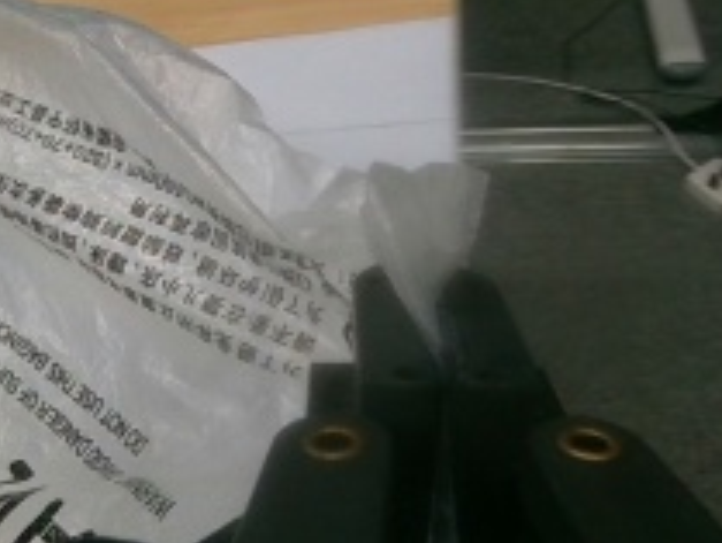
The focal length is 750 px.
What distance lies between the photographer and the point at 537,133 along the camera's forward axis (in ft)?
3.911

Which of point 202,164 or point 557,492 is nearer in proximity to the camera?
point 557,492

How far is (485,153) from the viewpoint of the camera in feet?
3.886

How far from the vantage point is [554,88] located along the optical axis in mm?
1253

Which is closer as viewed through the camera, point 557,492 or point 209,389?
point 557,492

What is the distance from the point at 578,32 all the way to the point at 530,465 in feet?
4.587

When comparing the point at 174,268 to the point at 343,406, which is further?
the point at 174,268

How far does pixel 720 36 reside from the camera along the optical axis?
1283 millimetres

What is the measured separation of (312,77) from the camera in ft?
0.787

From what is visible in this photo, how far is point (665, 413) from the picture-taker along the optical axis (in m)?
0.867

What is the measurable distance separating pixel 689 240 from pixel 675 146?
181mm

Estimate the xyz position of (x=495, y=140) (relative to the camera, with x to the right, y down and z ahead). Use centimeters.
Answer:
(21.3, -20.7, 119.8)

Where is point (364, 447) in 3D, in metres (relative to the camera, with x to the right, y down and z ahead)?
(0.000, 0.017, 0.071)

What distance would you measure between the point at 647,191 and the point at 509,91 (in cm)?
30.8

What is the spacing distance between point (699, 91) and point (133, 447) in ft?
4.107

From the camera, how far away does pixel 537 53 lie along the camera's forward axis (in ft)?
4.353

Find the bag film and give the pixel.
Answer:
[412, 233]

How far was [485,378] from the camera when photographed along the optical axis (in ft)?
0.258
